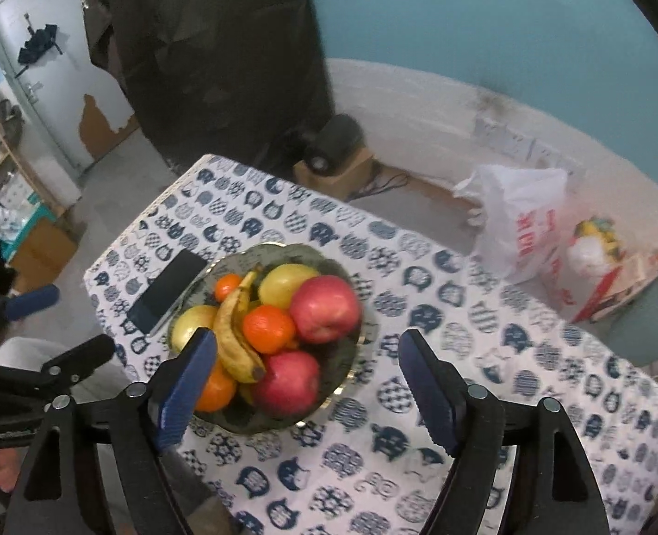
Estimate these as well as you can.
Tell me which of the spot at pixel (403,205) and the banana near (235,331) is more distant from the lens.
The spot at pixel (403,205)
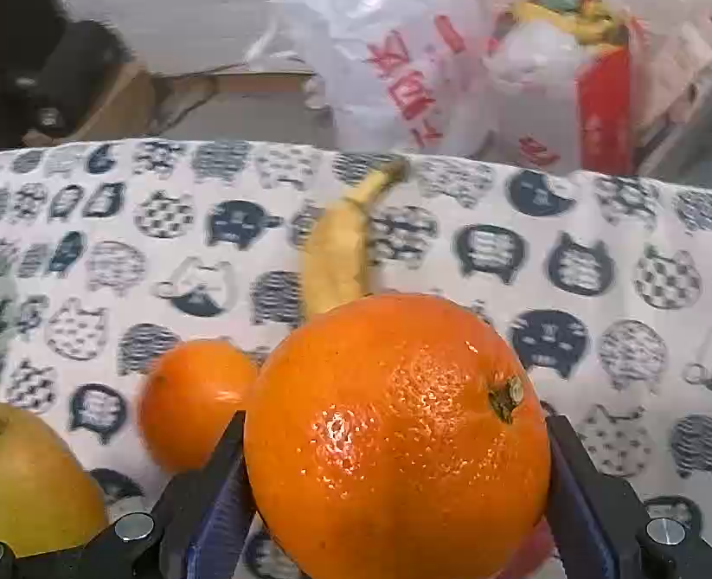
Tell me which of the big orange near (397,448) and the spot at pixel (688,467) is more distant from the lens.
The spot at pixel (688,467)
